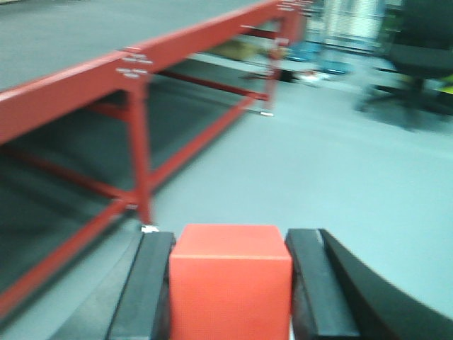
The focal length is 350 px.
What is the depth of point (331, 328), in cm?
7.9
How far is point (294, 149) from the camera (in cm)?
211.4
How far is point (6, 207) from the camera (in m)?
1.622
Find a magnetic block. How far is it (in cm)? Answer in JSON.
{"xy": [230, 270], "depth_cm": 9.7}
